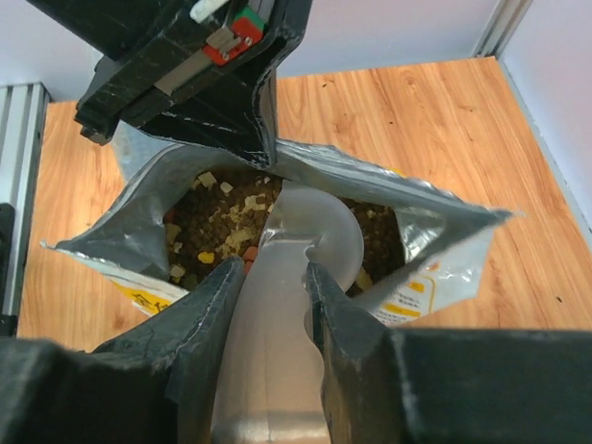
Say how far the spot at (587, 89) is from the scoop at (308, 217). 52.7 cm
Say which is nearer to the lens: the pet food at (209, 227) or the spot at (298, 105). the pet food at (209, 227)
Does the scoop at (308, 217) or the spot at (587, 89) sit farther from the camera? the spot at (587, 89)
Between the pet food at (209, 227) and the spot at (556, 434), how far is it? 25.2 cm
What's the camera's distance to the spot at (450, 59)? 71.6 cm
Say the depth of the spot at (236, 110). 18.4 cm
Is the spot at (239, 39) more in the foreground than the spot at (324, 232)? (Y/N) Y
